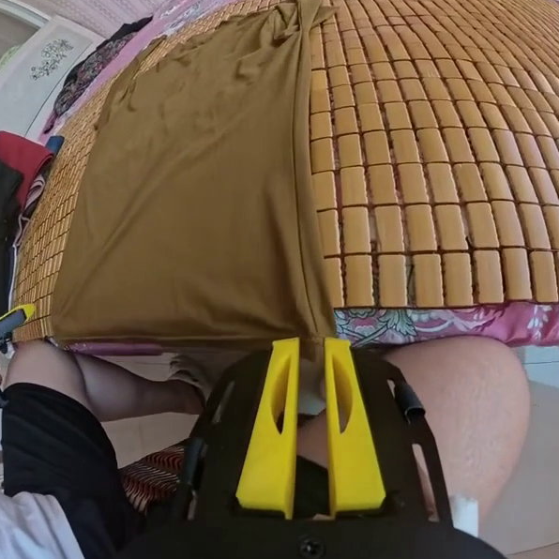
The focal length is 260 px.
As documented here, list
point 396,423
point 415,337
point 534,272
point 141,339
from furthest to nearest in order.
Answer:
point 141,339
point 415,337
point 534,272
point 396,423

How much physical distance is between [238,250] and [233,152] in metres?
0.12

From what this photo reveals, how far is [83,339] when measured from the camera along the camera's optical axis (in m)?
0.33

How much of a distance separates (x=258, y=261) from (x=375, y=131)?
0.498ft

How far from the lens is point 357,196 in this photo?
0.20 meters

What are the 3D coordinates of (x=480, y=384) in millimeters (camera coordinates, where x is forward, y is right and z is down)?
(131, 133, 63)

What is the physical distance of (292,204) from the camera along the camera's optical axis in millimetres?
219

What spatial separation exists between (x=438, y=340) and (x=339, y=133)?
19.6cm

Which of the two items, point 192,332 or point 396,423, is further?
point 192,332

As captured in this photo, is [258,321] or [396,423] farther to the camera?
[258,321]

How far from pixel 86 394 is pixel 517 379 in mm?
630

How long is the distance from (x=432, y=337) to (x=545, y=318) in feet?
0.33

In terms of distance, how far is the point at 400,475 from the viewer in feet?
0.16

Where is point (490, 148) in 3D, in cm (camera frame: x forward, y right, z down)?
(16.5, 16.6, -12.1)

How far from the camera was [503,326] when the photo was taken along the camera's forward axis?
0.16 m

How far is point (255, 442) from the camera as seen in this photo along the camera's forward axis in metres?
0.07

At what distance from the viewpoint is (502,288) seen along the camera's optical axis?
0.14m

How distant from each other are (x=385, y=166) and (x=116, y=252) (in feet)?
1.04

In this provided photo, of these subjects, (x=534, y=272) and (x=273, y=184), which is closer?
(x=534, y=272)

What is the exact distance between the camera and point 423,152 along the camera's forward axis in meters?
0.19

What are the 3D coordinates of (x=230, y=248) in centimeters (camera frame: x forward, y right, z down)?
(23.4, -4.3, -2.8)

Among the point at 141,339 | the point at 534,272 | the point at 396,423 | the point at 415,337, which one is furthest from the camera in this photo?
the point at 141,339

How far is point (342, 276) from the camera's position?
7.54 inches
